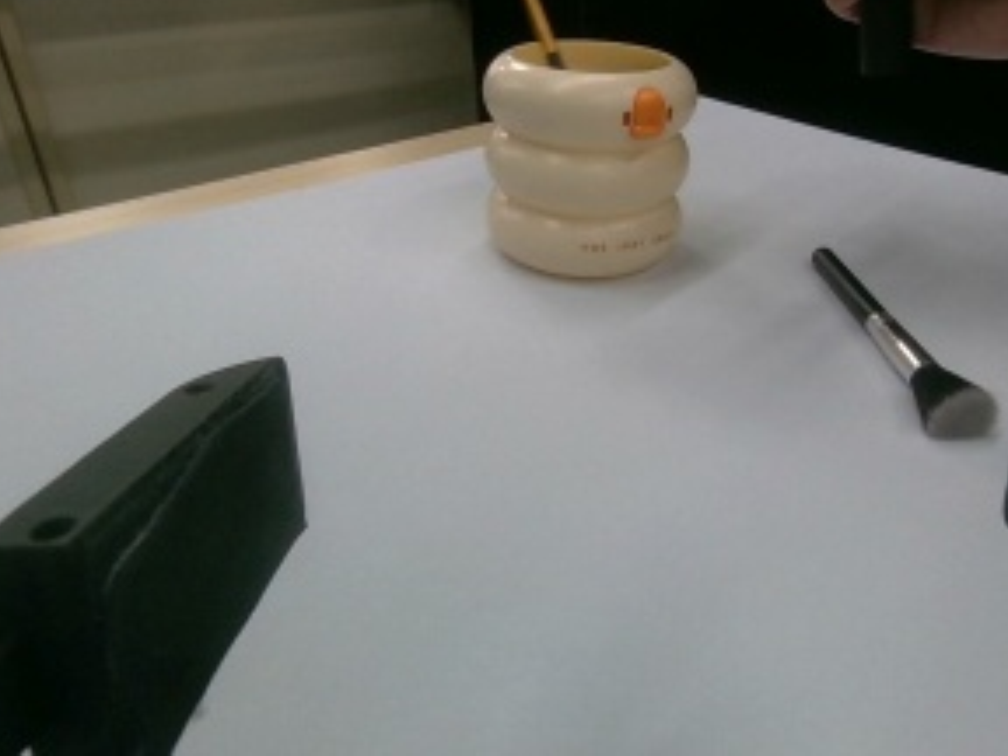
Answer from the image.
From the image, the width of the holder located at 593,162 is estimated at ten centimetres.
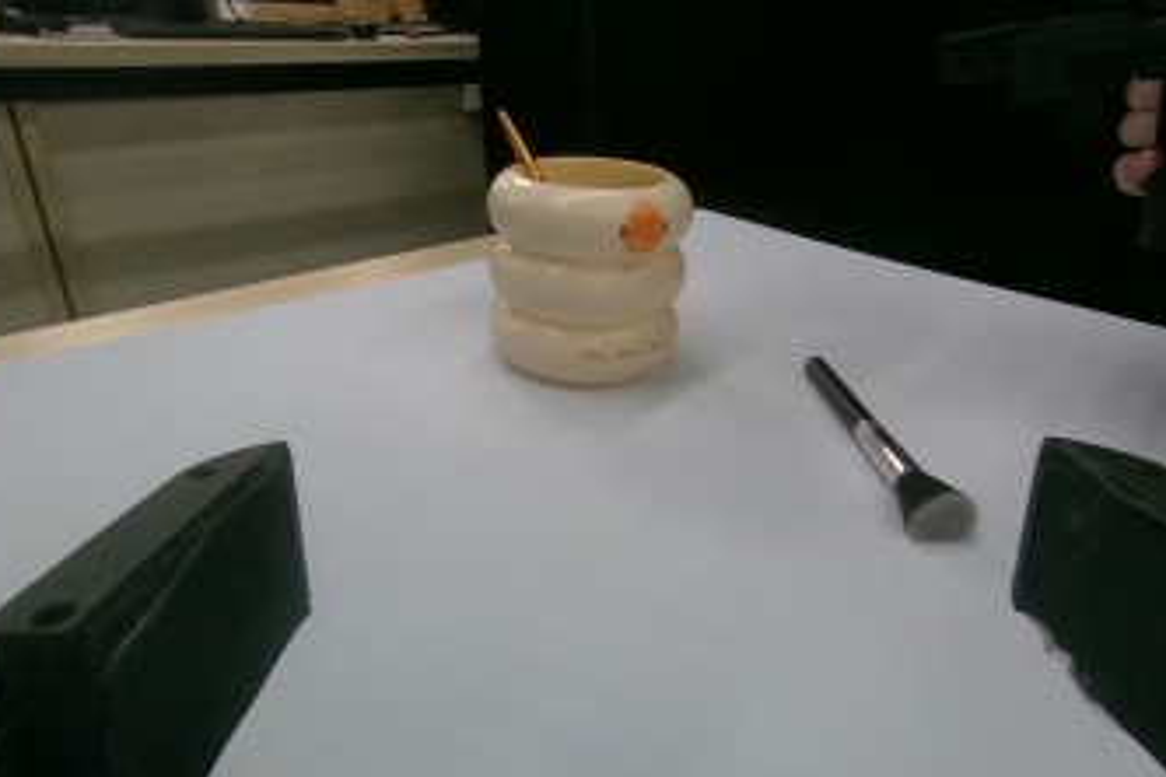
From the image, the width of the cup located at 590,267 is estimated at ten centimetres.
